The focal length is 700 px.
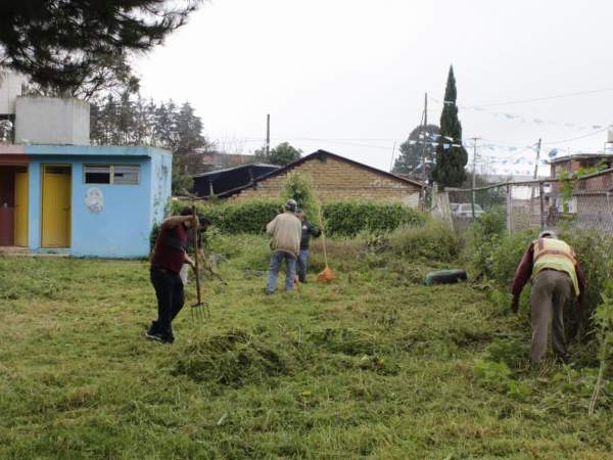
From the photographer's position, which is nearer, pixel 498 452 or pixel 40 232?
pixel 498 452

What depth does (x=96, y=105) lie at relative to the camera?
37.3m

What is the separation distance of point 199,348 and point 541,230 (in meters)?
4.79

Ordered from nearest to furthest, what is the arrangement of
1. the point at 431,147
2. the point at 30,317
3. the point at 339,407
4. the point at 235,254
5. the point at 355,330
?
1. the point at 339,407
2. the point at 355,330
3. the point at 30,317
4. the point at 235,254
5. the point at 431,147

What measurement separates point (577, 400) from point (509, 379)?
2.22 ft

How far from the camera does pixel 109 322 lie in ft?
31.4

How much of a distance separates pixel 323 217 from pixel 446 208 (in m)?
5.69

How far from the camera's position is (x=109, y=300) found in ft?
38.3

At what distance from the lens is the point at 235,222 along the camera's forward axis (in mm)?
23311

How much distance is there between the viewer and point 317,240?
1848 centimetres

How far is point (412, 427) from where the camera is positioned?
16.8 feet

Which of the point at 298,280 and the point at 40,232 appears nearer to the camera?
the point at 298,280

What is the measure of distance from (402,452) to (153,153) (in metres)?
15.4

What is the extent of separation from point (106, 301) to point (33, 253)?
26.8 feet

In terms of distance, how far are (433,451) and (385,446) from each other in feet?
1.06

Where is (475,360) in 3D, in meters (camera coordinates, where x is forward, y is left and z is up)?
(7.16, -1.74, -1.34)

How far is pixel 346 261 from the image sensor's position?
1663 centimetres

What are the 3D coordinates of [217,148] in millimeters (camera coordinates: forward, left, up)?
(49713, 6329, 5755)

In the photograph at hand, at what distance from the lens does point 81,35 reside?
472 centimetres

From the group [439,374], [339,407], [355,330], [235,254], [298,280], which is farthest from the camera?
[235,254]

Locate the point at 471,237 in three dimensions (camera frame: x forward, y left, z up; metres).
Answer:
(14.99, -3.55, -0.17)

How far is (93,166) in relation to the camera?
18901 mm

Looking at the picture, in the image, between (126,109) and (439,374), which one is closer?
(439,374)
